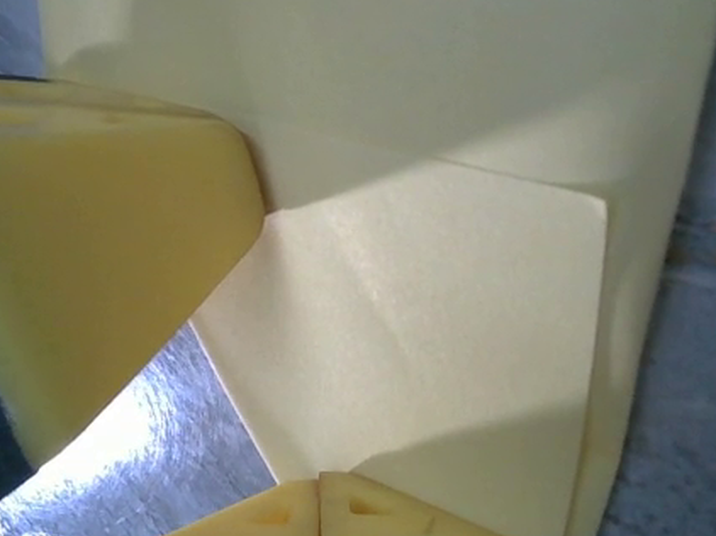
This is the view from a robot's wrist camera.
Checking: how far is the surface at (163,226) from my camera right now?

3 inches

Tell me the distance between the camera and the surface at (260,458).

4 inches

camera to the surface at (570,528) distance pls

3 inches

Estimate the camera's range to the surface at (19,148).

2 inches

distance from camera to the surface at (528,382)?

3 inches

